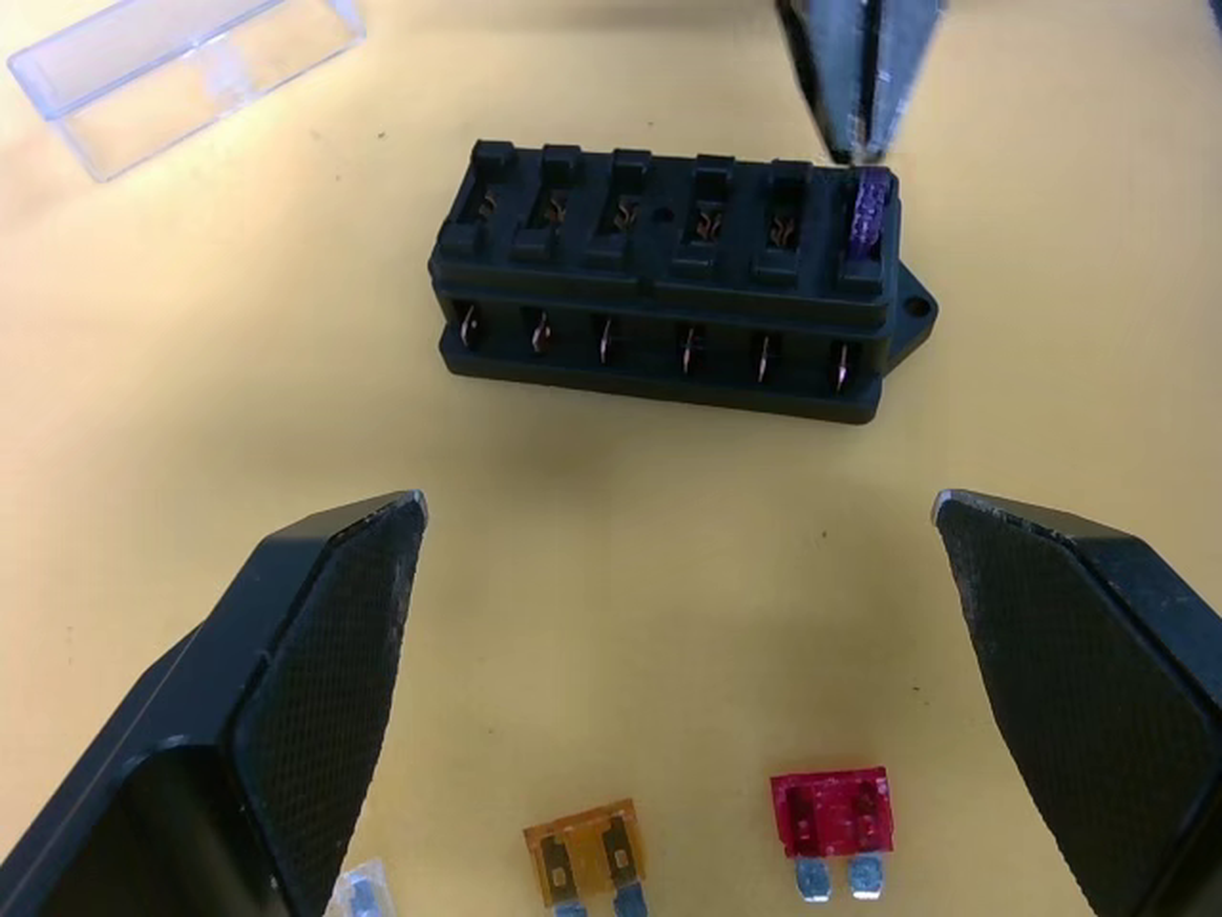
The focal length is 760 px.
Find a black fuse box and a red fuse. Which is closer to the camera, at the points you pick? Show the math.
Black fuse box: pixel (718, 281), depth ~ 13.7 cm
Red fuse: pixel (833, 812), depth ~ 11.3 cm
Compare the depths: 11.3 < 13.7
Closer: red fuse
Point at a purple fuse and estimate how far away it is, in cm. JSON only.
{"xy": [875, 180], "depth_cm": 13.8}
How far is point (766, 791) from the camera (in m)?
0.12
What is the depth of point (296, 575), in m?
0.07
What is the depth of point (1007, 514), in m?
0.09
